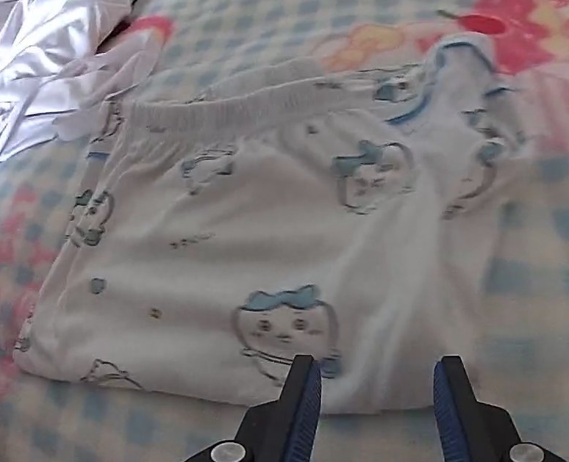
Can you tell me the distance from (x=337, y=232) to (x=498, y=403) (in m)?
0.087

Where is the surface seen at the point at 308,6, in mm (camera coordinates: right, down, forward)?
(12, -174, 323)

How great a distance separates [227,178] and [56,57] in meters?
0.304

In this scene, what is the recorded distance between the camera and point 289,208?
187 mm

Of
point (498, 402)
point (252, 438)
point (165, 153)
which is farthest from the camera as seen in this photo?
point (165, 153)

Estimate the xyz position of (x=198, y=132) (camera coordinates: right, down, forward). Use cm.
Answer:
(-4.3, -4.8, 21.8)

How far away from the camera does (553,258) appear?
0.149 metres

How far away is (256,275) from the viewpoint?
6.98 inches

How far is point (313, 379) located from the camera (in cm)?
10.7

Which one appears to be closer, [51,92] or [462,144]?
[462,144]

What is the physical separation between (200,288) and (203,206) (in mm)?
39

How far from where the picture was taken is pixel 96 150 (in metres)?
0.270

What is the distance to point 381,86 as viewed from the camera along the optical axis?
23.5 cm

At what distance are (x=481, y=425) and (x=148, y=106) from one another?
22.0cm

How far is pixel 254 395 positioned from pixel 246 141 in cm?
11.1

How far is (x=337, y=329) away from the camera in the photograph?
15.3cm

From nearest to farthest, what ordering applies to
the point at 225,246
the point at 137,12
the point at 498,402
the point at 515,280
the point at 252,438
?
the point at 252,438 → the point at 498,402 → the point at 515,280 → the point at 225,246 → the point at 137,12

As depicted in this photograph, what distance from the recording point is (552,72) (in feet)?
0.682

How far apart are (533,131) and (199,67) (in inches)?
9.29

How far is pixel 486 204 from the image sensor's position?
0.172 m

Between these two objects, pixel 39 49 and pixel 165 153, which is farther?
pixel 39 49

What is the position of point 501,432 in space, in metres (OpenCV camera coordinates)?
(0.042, 0.041, 0.077)

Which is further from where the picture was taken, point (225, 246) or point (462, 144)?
point (225, 246)
